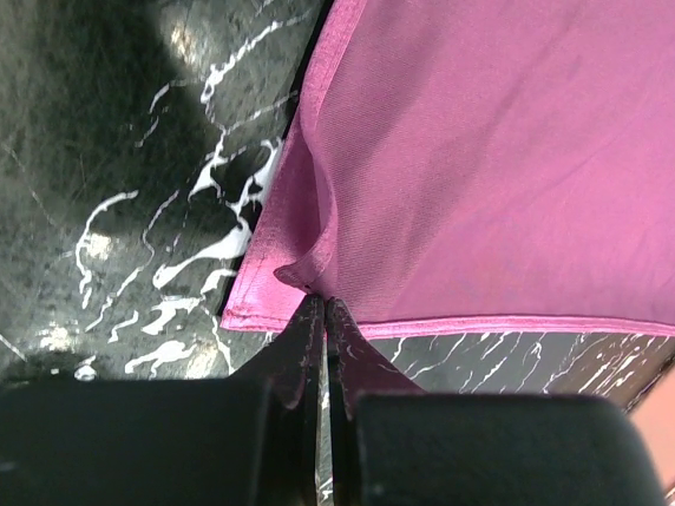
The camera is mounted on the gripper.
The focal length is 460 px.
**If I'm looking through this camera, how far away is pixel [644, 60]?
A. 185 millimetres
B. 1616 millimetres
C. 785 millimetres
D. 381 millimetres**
A

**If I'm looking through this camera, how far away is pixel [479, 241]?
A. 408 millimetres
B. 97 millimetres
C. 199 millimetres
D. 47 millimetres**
C

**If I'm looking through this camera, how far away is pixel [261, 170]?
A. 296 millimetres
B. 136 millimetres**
B

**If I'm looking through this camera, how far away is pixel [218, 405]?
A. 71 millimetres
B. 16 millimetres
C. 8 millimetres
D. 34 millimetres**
D

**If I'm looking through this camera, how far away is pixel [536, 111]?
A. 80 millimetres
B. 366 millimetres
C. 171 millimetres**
C

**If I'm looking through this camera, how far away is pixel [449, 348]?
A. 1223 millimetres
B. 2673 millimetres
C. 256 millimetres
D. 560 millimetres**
C

